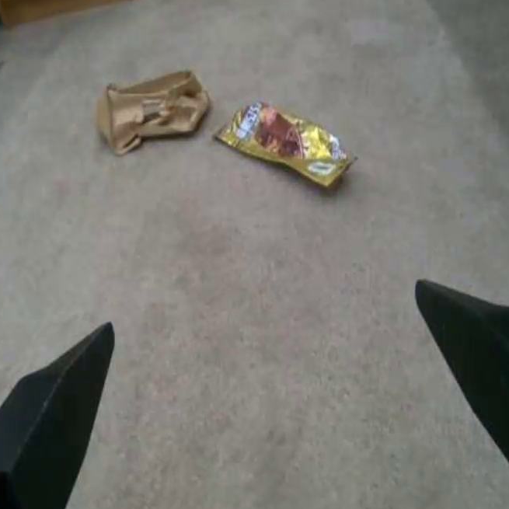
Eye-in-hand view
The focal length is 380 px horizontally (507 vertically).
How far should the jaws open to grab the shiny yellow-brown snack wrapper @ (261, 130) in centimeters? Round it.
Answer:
6 cm.
